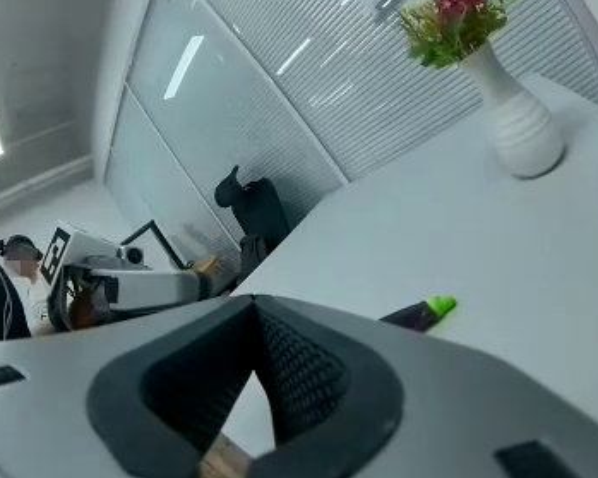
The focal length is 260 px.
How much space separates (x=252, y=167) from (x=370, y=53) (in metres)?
0.923

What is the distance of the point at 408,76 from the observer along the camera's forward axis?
814mm

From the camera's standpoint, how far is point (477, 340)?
0.787ft

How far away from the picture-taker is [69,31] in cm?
154.8

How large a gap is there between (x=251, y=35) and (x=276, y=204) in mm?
865

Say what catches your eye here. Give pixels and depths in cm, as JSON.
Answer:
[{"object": "eggplant", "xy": [422, 316], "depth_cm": 29.8}]

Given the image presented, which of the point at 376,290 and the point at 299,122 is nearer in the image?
the point at 376,290

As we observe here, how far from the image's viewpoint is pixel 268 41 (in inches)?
38.04

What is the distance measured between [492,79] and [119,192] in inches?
153.32

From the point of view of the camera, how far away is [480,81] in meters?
0.296

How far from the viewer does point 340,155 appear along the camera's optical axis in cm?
116.3

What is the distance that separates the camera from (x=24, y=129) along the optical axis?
2.158 meters

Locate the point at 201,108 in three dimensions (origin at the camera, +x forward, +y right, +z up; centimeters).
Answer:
(142.4, -61.6, 81.2)

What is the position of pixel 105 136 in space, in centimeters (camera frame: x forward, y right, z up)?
(233.9, -224.3, 109.8)

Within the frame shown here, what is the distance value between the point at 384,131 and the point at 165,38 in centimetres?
149.5

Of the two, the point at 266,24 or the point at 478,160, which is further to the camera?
the point at 266,24

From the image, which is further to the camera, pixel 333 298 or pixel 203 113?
pixel 203 113

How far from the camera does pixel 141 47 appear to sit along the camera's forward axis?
1344 millimetres
